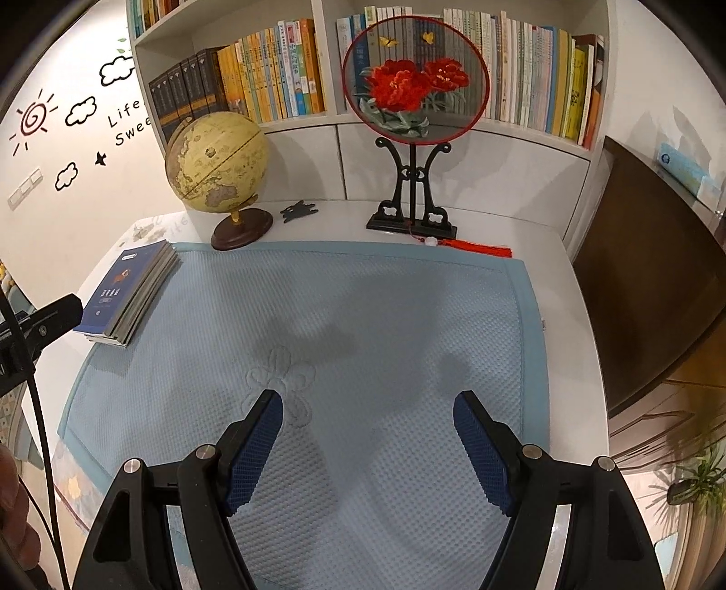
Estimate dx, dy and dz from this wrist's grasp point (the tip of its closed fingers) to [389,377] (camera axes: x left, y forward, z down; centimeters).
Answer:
(-2.4, 17.0, 2.3)

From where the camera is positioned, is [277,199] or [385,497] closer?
[385,497]

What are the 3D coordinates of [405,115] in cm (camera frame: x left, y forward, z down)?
(-5.6, 31.6, -29.5)

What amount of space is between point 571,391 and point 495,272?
0.672 ft

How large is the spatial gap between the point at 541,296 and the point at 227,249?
558mm

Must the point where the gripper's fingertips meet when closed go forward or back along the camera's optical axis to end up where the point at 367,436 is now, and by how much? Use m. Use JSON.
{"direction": "forward", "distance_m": 0.132}

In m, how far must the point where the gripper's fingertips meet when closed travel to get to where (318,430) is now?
0.165

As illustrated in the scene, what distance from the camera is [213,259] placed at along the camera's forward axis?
46.3 cm

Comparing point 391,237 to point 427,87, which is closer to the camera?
point 427,87

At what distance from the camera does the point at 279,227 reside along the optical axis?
1.707 feet

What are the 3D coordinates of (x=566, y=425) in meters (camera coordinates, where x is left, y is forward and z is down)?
(-0.231, 0.246, 0.119)

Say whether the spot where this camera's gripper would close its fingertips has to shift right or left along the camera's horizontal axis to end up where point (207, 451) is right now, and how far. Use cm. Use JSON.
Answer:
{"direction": "left", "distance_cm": 5.0}

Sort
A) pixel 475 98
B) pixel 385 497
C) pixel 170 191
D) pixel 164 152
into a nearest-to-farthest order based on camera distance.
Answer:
1. pixel 385 497
2. pixel 475 98
3. pixel 164 152
4. pixel 170 191

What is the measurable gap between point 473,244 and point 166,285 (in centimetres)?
56.7

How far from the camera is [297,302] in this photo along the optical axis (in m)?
0.378

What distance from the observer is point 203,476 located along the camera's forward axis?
2.38 inches

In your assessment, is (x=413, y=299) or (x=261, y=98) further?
(x=261, y=98)

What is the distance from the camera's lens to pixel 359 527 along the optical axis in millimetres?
205

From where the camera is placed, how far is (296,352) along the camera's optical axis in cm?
32.7

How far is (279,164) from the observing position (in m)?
0.517

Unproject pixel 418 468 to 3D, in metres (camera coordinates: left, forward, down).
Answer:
(-0.049, 0.237, 0.139)

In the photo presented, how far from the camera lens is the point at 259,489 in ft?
0.753

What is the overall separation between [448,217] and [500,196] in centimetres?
11.8

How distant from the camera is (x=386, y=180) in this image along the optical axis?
51.1 cm

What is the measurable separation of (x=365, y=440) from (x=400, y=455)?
3.8 centimetres

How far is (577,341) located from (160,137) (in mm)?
1007

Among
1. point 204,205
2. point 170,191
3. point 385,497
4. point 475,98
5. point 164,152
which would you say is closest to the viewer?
point 385,497
